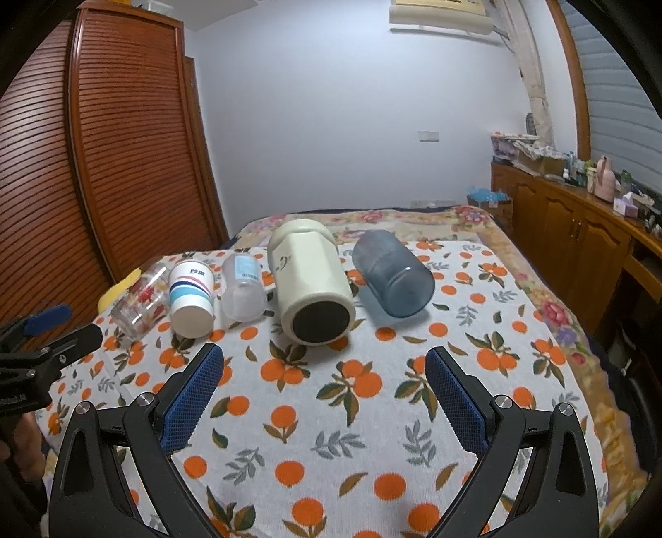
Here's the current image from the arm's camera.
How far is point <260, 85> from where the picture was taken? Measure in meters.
Around 1.664 m

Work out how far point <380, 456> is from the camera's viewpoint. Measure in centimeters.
Around 14.2 cm

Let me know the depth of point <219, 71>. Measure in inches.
Around 62.6 in

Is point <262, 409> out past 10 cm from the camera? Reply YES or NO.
YES

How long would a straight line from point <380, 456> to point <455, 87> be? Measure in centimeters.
Around 235.0 cm

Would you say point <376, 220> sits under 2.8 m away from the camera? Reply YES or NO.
YES

